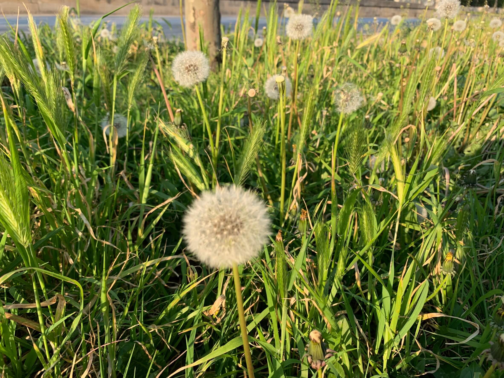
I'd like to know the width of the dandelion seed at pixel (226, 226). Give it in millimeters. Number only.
44

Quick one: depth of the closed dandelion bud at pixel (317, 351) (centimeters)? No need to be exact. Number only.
24

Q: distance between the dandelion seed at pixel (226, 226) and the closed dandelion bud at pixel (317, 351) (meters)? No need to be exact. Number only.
0.08

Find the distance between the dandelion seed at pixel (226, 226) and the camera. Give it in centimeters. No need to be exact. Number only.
25

